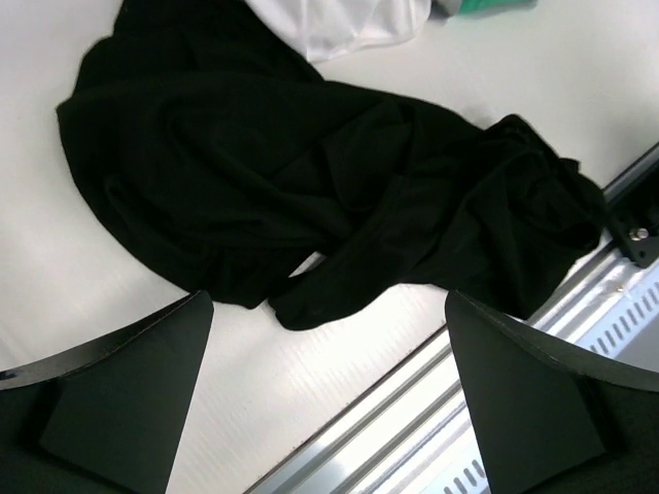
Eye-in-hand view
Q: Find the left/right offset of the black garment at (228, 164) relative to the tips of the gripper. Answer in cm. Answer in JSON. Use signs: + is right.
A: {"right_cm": -6.5}
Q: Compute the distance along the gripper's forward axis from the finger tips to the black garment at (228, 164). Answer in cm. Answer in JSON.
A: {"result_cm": 12.6}
